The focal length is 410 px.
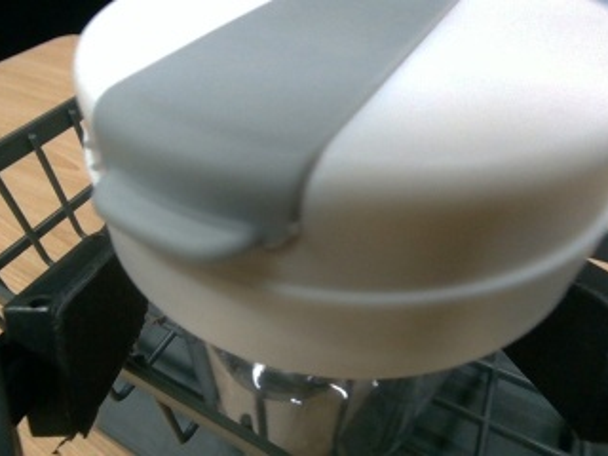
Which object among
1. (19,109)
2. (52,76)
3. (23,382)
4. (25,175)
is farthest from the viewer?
(52,76)

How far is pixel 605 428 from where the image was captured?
6.9cm

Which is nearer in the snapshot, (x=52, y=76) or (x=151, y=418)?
(x=151, y=418)

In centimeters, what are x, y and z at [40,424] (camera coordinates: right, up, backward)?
(-4.3, -3.2, -6.3)

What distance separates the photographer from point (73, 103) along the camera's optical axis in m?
0.159

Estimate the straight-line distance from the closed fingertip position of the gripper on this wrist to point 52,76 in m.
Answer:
0.419

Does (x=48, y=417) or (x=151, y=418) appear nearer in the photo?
(x=48, y=417)

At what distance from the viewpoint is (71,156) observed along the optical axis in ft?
0.996

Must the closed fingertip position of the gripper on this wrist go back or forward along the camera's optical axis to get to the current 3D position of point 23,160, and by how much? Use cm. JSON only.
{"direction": "forward", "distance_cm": 18.3}

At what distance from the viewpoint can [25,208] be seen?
0.260m

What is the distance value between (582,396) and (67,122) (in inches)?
7.07

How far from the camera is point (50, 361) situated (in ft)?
0.197

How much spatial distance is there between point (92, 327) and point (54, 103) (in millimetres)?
378

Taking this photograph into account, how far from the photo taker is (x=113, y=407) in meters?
0.169

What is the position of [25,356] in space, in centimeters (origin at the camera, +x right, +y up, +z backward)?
(-4.3, -2.0, -6.0)

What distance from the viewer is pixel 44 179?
0.282 meters

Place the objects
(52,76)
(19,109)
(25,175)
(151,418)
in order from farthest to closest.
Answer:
1. (52,76)
2. (19,109)
3. (25,175)
4. (151,418)

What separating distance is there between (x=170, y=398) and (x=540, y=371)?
0.232 feet

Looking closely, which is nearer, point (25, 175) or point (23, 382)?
point (23, 382)

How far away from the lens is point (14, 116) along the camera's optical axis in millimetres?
344

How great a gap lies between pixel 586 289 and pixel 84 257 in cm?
8.4

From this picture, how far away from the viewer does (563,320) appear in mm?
73

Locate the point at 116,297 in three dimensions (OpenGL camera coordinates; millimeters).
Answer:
(-35, -13, -73)

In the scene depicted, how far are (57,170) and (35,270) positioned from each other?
0.098 metres

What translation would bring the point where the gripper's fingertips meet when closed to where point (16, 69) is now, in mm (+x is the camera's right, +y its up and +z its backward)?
(-306, 178, -300)

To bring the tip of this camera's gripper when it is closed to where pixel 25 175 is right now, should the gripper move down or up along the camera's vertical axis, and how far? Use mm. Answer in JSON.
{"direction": "up", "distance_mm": 47}

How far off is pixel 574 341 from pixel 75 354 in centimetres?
8.1
